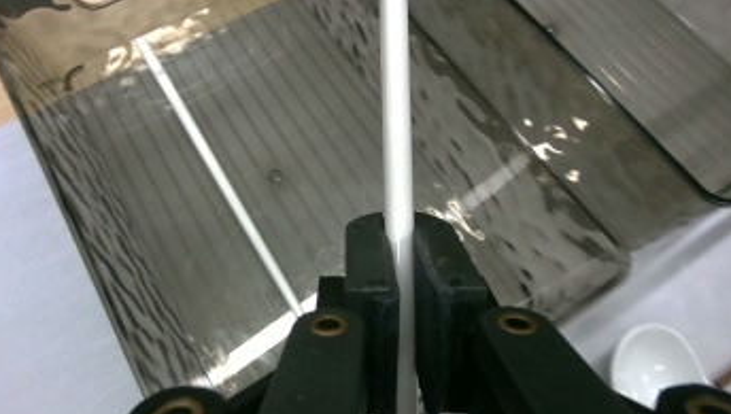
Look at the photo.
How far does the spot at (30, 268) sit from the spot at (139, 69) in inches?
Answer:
4.9 inches
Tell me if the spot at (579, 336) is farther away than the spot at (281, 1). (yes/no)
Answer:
No
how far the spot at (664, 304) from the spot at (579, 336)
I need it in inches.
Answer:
1.9 inches
